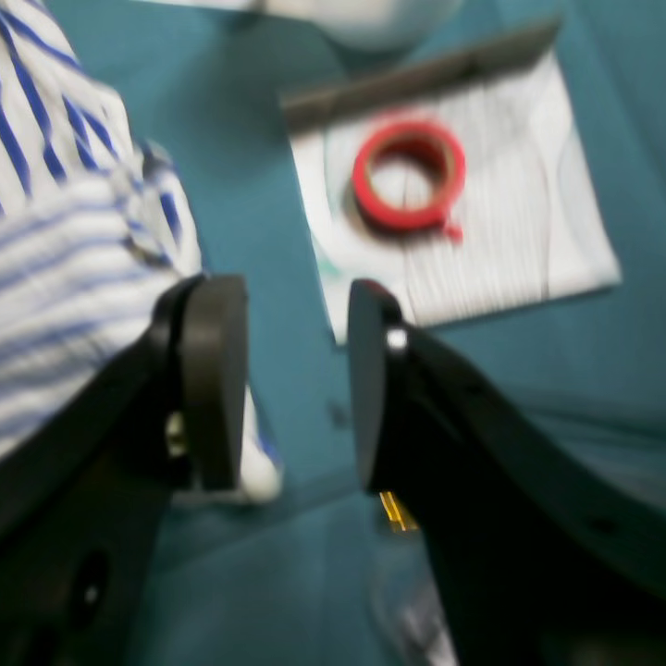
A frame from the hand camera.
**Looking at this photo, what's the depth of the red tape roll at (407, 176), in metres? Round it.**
It's about 0.22 metres away.

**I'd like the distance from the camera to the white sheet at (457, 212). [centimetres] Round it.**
The depth is 22 centimetres.

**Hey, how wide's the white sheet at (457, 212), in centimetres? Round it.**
Just about 12 centimetres.

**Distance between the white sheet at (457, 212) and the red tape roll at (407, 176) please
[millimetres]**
Roughly 27 millimetres in a straight line.

